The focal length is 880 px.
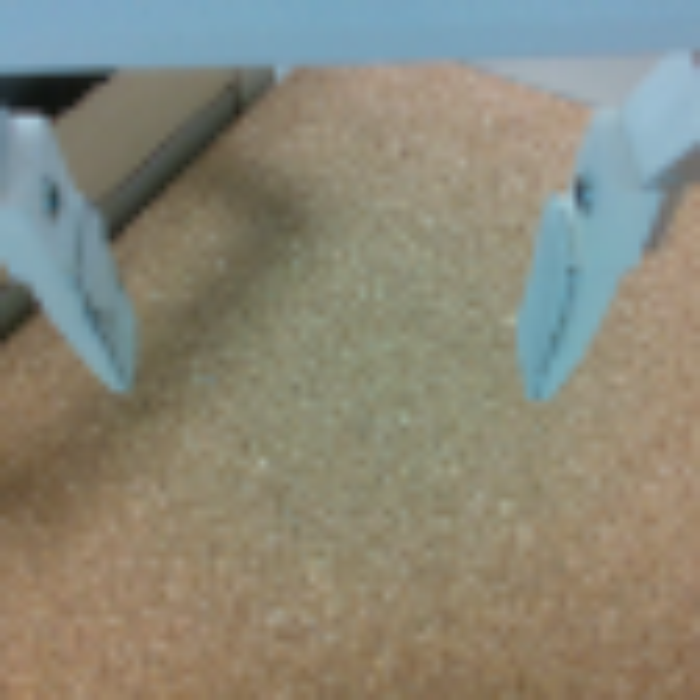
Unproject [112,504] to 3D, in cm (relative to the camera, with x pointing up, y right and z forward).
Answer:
(-6.3, -10.0, 36.0)

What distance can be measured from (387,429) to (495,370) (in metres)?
0.06

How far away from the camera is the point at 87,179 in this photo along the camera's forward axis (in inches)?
17.07

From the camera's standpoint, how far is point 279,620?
1.079 ft

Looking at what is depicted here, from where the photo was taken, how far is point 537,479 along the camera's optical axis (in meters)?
0.36

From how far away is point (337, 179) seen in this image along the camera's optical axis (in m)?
0.47

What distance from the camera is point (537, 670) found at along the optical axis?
31.5 centimetres

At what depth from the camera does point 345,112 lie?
1.631 ft

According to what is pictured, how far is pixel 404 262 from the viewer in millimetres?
431

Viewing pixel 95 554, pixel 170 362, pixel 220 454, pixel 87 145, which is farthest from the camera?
pixel 87 145

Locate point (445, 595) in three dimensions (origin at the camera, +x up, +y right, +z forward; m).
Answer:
(-0.093, 0.033, 0.333)

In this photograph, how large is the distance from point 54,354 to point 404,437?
0.545 ft

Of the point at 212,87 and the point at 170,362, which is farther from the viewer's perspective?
the point at 212,87

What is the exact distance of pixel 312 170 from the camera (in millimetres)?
470

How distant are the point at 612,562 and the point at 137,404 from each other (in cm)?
20.9

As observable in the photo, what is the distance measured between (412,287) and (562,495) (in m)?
0.12

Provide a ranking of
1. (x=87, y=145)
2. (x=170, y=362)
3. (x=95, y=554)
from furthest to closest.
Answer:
(x=87, y=145), (x=170, y=362), (x=95, y=554)

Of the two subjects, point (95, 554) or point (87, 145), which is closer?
point (95, 554)

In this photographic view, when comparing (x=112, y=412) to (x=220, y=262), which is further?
(x=220, y=262)

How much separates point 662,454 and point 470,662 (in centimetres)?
12.1

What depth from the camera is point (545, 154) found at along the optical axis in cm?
47.3

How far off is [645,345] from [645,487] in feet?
0.24

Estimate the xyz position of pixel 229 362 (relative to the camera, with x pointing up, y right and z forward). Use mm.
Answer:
(-5, -59, 399)
